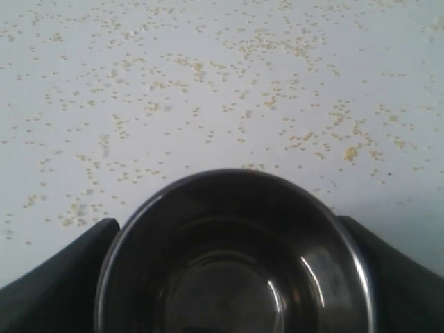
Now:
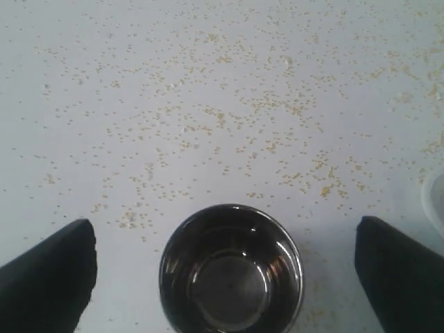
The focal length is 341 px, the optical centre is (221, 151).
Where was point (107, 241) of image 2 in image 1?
[46, 247]
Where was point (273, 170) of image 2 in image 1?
[276, 131]
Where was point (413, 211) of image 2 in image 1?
out of view
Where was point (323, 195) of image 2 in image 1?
[349, 159]
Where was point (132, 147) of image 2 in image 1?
[80, 115]
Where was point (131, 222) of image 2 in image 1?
[79, 217]
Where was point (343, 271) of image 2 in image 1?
hidden
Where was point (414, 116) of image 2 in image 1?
out of view
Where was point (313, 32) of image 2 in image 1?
out of view
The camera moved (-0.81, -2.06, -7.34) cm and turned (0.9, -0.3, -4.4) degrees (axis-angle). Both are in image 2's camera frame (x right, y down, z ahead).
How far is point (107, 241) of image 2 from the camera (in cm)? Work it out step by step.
Same point in image 1: (46, 247)
Lens distortion: small
Corrected for the turn = (46, 247) rotated by (-0.9, 0.3, 4.4) degrees = (40, 239)
Shift in x = 40 - 107 = -67 px
Pixels from centre = 40 - 221 = -181 px
Depth = (focal length · move right - pixels from centre · move ahead) / shift = (341 · (-0.81) - (-181) · (-7.34)) / (-67) = (-276.21 - 1328.54) / (-67) = -1604.75 / (-67) = 24.0 cm
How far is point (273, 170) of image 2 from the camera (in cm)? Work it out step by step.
Same point in image 1: (276, 131)
Lens distortion: small
Corrected for the turn = (276, 131) rotated by (-0.9, 0.3, 4.4) degrees = (279, 141)
Shift in y = 141 - 170 = -29 px
Pixels from centre = 141 - 151 = -10 px
Depth = (focal length · move down - pixels from centre · move ahead) / shift = (341 · (-2.06) - (-10) · (-7.34)) / (-29) = (-702.46 - 73.4) / (-29) = -775.86 / (-29) = 26.8 cm
